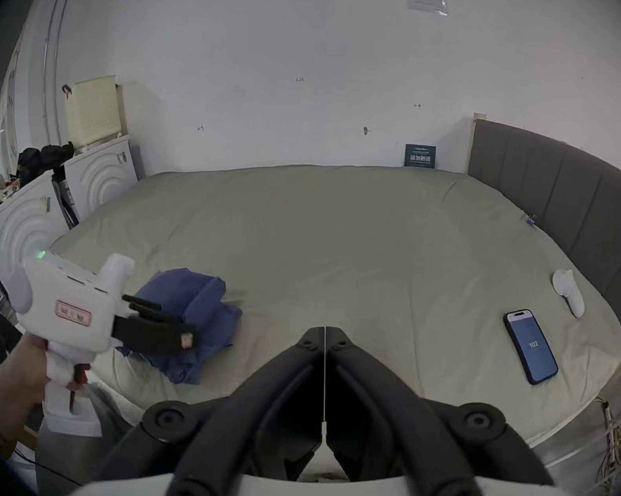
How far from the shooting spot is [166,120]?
3.713 feet

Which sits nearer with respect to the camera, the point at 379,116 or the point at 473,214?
the point at 473,214

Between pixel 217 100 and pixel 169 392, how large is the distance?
135.5cm

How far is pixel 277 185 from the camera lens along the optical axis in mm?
891

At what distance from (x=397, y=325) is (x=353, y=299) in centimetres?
9.2

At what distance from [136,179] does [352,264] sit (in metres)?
1.669

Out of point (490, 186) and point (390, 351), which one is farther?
point (490, 186)

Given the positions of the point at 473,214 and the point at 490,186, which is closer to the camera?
the point at 473,214

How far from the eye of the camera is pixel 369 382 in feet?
0.210

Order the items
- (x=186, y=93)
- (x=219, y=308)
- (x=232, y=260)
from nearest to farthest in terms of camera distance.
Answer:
(x=219, y=308)
(x=232, y=260)
(x=186, y=93)

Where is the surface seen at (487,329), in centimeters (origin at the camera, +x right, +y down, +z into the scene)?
(29.8, 14.7, 28.8)

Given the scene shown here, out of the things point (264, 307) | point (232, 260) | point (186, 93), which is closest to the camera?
point (264, 307)

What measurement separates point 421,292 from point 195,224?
63.6 cm

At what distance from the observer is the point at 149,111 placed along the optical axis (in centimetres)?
109.8

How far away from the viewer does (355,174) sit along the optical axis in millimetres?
951

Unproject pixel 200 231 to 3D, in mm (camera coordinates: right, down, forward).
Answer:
(-320, -42, 601)

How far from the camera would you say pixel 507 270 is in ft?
1.221

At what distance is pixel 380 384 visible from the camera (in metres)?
0.062

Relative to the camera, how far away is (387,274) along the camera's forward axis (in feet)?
1.398

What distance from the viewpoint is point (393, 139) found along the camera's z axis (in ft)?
3.404

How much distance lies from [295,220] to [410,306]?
38.6 cm

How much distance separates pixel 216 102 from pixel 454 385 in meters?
1.508

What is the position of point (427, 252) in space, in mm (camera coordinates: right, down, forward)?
(267, 13, 465)
